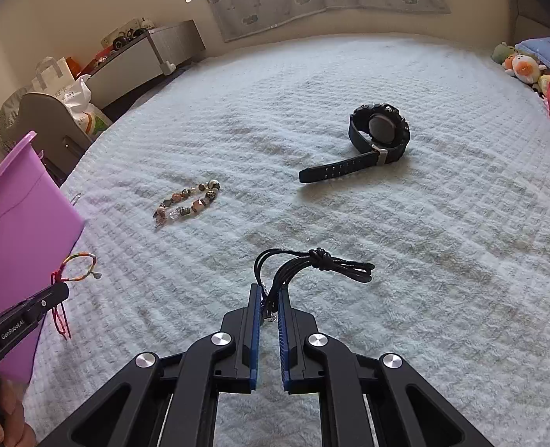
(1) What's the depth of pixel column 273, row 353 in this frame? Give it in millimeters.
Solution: 138 mm
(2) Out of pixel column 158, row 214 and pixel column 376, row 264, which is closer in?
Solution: pixel column 376, row 264
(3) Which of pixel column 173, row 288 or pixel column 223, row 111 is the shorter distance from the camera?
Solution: pixel column 173, row 288
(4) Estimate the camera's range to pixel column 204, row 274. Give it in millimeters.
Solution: 189 mm
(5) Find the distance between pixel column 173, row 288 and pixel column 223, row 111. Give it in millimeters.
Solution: 339 mm
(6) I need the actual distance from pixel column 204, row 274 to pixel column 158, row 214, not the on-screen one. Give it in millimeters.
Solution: 119 mm
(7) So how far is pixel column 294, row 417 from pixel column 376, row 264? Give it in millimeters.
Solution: 117 mm
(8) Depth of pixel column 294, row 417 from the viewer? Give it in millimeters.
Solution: 108 mm
